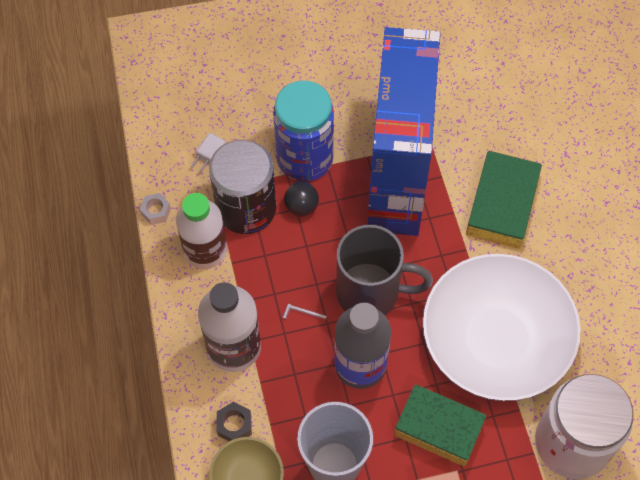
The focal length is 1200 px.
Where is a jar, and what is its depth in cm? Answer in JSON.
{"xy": [304, 130], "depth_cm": 137.8}
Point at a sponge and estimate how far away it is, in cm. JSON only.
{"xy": [504, 199], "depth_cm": 144.2}
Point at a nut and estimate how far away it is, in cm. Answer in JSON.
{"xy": [229, 412], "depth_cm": 134.9}
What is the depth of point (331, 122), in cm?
139.9
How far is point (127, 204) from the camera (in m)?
2.171
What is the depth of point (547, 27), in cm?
158.9
